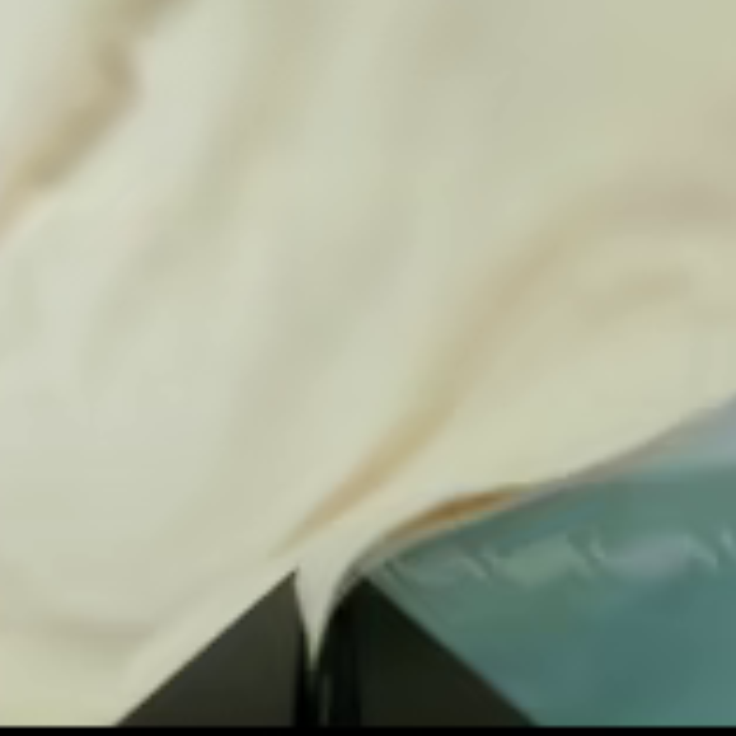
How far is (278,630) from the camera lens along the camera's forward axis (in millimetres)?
163

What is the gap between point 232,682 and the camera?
0.142 m

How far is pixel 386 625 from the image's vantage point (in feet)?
0.543

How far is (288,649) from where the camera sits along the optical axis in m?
0.156

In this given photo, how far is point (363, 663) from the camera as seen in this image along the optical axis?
0.154 m

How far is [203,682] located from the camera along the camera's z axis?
0.464 feet

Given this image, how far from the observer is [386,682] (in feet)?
0.474
